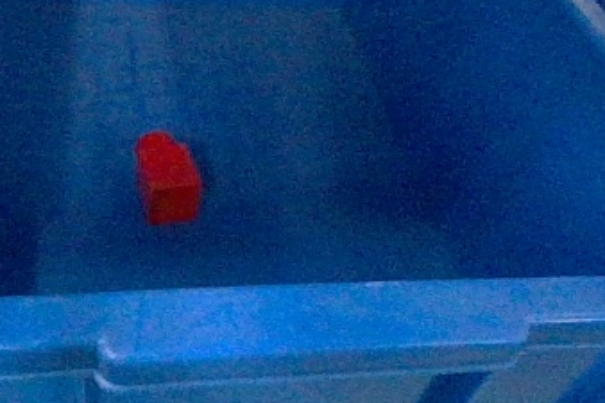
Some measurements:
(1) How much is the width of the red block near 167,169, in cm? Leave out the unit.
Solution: 3.7
